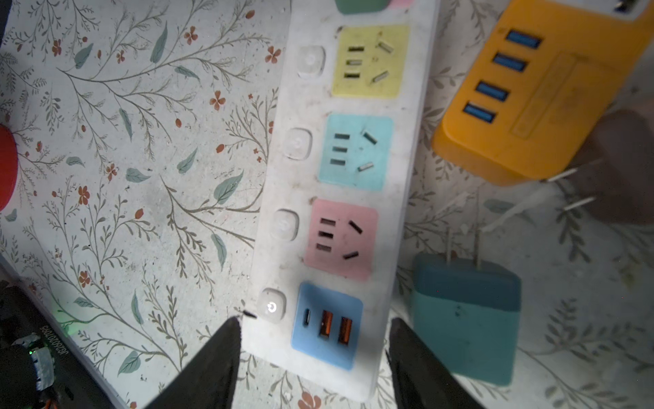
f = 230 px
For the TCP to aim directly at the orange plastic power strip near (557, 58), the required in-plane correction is 9.5 cm right and 9.4 cm up.
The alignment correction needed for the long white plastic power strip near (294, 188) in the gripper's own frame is 1.3 cm left and 3.7 cm up.
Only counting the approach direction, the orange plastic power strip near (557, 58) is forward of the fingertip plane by 4.3 cm.
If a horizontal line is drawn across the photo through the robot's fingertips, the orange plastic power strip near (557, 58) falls above it.
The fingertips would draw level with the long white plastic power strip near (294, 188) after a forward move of 5.3 cm.
